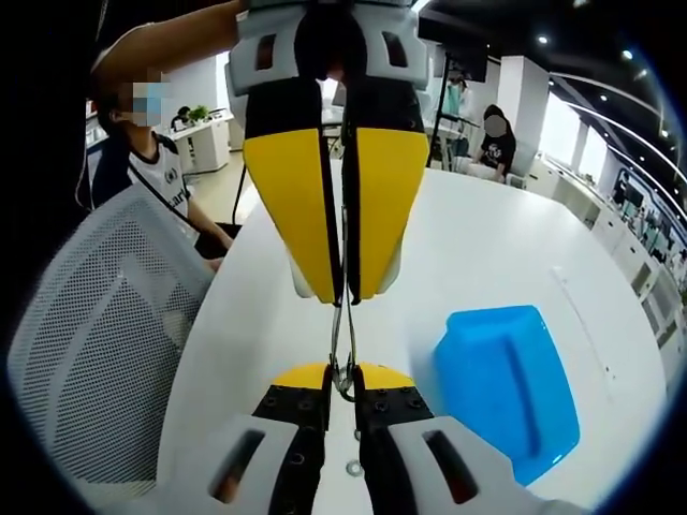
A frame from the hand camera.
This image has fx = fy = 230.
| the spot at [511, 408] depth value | 0.144m |
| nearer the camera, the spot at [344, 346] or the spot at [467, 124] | The spot at [344, 346] |
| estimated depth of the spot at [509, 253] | 0.333m |
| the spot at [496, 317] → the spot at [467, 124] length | 2.047m |
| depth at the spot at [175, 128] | 2.296m |
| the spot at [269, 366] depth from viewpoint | 0.184m |
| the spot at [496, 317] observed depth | 0.179m |
